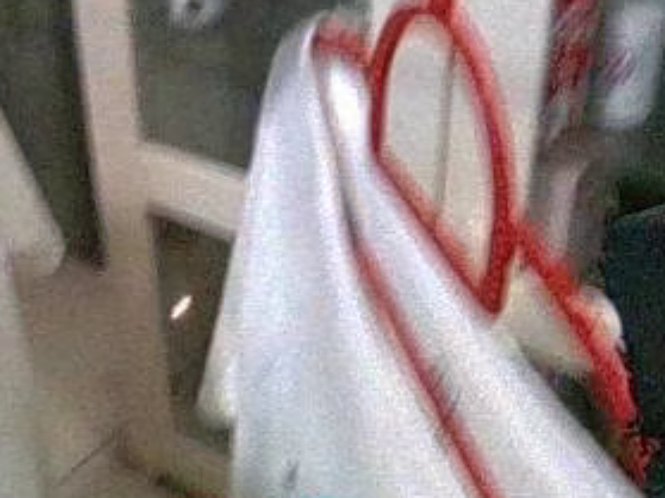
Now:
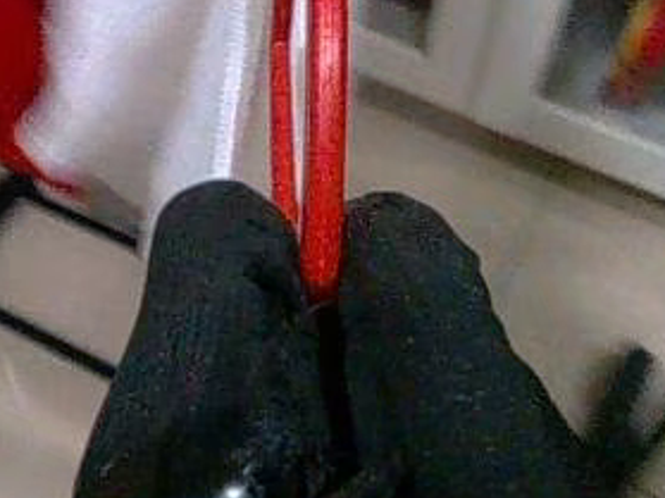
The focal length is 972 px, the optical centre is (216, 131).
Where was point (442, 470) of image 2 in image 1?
on the gripper
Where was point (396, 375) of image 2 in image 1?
on the gripper
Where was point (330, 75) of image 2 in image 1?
moved
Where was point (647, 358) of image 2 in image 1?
out of view
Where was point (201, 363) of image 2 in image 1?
on the gripper
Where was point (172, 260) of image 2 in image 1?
on the gripper
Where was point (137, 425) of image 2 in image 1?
on the gripper
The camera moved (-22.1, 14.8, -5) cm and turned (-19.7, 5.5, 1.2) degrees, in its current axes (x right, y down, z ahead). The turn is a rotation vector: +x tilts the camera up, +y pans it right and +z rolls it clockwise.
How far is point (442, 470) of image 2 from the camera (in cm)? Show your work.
Match in image 1: it moves with the camera, so can't triangulate
Depth by eye ≈ 6.1 cm
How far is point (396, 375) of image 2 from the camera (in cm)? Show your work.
Match in image 1: it moves with the camera, so can't triangulate
Depth by eye ≈ 6.8 cm
